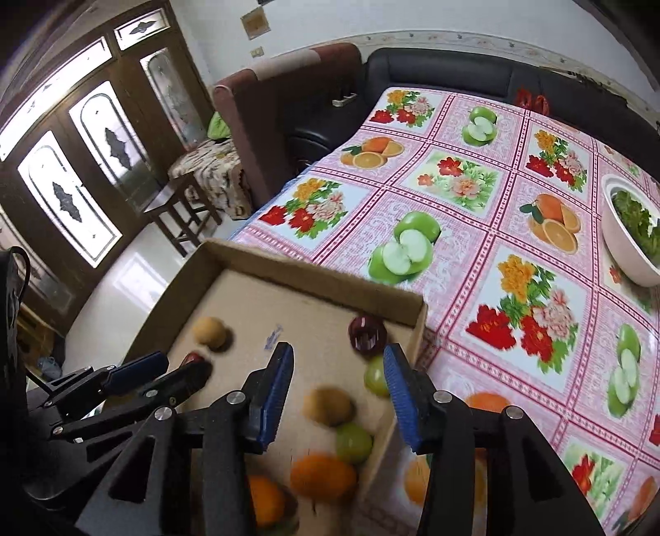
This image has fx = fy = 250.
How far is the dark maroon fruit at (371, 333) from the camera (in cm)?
16.0
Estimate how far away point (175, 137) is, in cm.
208.6
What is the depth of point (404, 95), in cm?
32.1
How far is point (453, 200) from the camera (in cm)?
23.2
